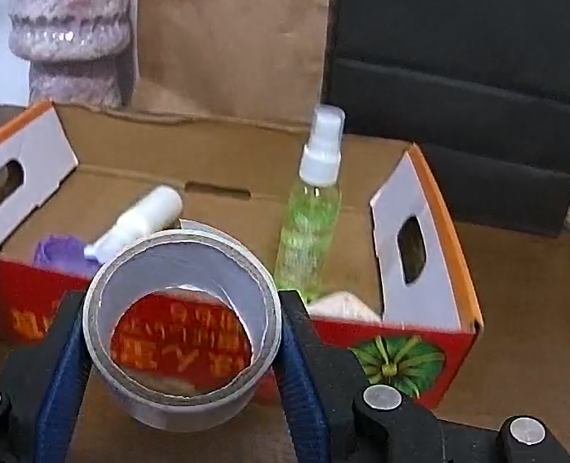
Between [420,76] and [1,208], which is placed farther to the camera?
[420,76]

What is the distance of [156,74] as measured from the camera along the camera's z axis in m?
0.497

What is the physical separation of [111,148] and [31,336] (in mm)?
224

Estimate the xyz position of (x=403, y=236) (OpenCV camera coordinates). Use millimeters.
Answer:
(84, 5, 350)

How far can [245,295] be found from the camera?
0.121 meters

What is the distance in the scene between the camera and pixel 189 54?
0.472 metres

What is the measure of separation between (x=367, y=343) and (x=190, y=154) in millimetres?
259

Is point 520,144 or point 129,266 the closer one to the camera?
point 129,266

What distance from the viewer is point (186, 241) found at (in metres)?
0.118

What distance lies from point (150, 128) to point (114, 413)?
258 millimetres

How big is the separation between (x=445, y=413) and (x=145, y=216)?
235mm

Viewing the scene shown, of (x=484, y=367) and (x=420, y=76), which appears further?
(x=420, y=76)

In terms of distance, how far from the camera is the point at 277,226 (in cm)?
40.7

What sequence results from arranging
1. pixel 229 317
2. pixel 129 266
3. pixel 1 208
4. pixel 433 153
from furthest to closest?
pixel 433 153, pixel 1 208, pixel 229 317, pixel 129 266

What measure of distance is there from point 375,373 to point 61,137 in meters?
0.338

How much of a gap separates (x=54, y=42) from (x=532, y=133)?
450mm

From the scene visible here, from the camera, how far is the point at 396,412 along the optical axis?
0.076m

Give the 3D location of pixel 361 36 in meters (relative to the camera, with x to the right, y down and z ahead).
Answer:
(0.068, -0.158, 0.395)

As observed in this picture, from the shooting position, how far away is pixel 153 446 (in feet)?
0.741

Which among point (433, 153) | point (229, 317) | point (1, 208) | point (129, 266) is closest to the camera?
point (129, 266)

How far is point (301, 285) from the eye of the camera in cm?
31.4

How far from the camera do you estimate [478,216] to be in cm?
45.1

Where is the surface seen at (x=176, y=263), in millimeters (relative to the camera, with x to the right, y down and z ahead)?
(-26, 8, 122)
